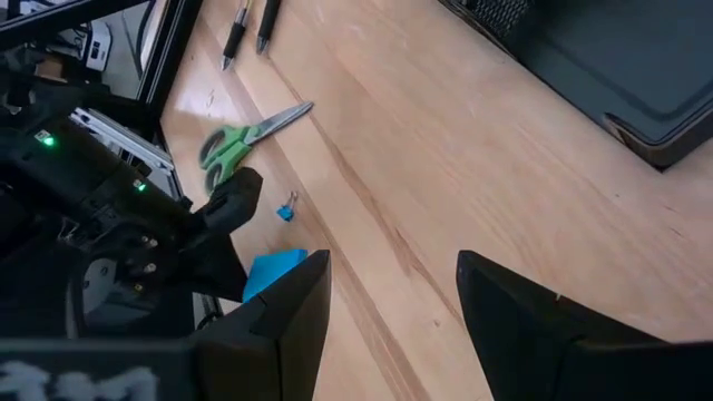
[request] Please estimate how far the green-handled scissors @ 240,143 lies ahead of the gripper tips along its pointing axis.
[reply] 265 mm
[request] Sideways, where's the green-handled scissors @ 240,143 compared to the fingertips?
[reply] 130 mm to the left
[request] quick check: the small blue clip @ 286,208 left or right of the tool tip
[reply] left
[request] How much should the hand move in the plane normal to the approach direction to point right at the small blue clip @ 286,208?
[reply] 72 mm to the left, then 57 mm down
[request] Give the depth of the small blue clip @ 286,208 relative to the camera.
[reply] 308 mm
